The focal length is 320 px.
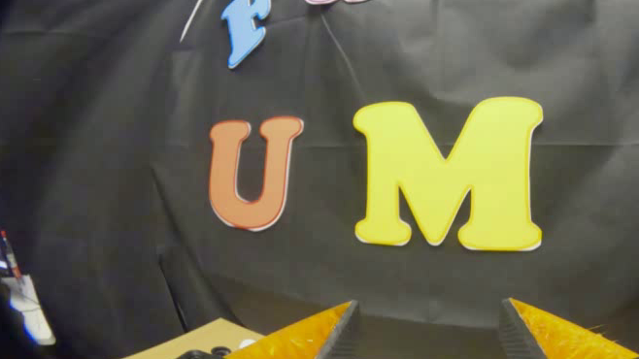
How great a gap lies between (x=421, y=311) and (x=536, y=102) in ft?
1.584

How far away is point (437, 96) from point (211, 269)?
2.559 feet

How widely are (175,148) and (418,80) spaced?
74.7 centimetres

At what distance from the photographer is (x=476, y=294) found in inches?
18.09

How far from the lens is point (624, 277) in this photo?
0.970 feet

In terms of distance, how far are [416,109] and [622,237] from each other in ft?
1.470

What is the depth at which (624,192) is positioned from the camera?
306 mm

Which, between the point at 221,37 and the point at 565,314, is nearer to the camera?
the point at 565,314

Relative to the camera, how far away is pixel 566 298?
36.0 cm

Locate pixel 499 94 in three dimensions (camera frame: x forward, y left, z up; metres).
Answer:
(0.439, -0.294, 0.167)

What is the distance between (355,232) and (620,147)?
0.515 meters

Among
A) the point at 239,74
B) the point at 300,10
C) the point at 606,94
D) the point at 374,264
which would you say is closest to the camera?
the point at 606,94

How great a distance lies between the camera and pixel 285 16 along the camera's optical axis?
2.415 ft

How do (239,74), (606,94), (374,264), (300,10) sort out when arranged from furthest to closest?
(239,74)
(300,10)
(374,264)
(606,94)

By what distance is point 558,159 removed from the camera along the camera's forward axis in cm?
38.1

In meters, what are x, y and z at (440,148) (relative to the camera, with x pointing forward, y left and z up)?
(0.497, -0.204, 0.060)

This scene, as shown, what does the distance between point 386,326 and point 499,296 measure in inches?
9.39

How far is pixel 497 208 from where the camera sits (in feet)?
1.443

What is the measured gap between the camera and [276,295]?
0.711 meters

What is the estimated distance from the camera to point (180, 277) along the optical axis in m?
0.953

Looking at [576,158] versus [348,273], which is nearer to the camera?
[576,158]

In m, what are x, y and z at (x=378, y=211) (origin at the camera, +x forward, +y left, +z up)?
(0.566, -0.107, -0.067)

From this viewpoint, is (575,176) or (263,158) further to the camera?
(263,158)
